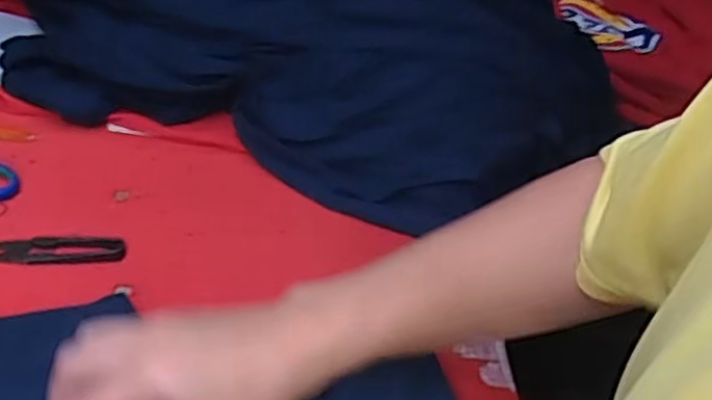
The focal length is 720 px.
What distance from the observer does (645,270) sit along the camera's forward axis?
14.18 inches

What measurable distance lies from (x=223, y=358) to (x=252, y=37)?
1.205 ft

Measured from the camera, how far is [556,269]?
39.9 centimetres

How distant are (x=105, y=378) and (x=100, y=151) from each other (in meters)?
0.30

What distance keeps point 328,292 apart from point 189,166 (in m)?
0.26

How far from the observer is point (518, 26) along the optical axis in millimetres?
724

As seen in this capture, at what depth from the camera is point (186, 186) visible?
22.72 inches

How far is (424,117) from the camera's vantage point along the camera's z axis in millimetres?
618

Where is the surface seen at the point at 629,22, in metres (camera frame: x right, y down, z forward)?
(0.344, -0.230, 0.946)

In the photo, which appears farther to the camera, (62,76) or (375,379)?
(62,76)

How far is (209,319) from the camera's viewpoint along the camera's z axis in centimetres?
36.6

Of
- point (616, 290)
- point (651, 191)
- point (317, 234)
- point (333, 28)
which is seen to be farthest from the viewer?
point (333, 28)

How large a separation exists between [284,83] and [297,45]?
1.58 inches

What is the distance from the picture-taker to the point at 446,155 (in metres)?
0.61

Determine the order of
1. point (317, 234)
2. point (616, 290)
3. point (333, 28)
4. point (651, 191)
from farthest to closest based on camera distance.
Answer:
point (333, 28) > point (317, 234) > point (616, 290) > point (651, 191)

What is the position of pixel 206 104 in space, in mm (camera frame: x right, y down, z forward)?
(-133, -85, 619)

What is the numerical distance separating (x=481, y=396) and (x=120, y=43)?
16.05 inches

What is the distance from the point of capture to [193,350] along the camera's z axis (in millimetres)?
352

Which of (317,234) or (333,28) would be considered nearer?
(317,234)

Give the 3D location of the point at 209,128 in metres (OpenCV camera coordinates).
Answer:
(-0.132, -0.065, 0.627)

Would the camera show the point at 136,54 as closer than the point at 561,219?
No

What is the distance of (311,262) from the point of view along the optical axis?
21.31 inches

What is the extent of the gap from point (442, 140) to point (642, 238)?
0.28 metres
